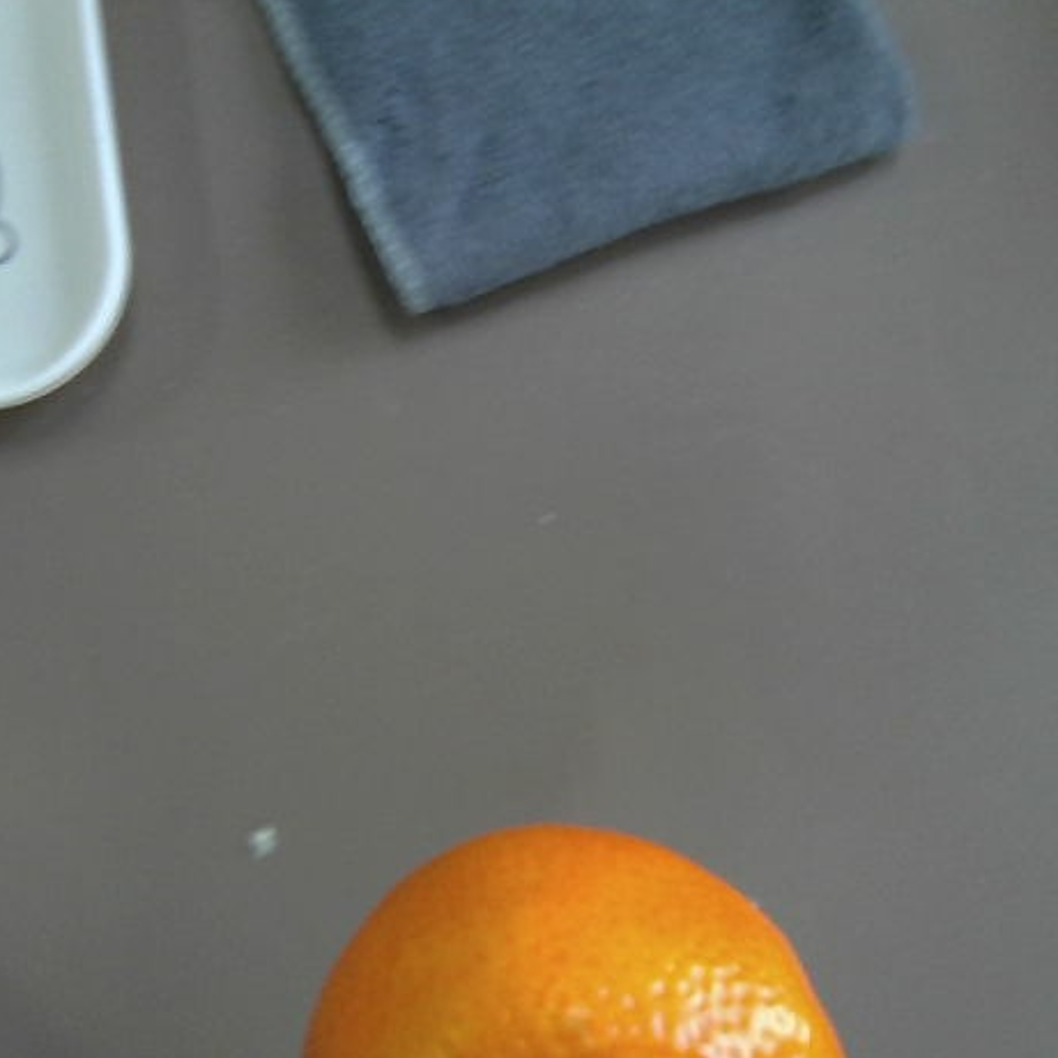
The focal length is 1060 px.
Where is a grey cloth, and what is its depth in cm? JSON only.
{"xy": [511, 125], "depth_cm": 23.7}
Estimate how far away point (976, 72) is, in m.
0.24
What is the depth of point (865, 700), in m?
0.23
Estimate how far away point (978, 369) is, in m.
0.24
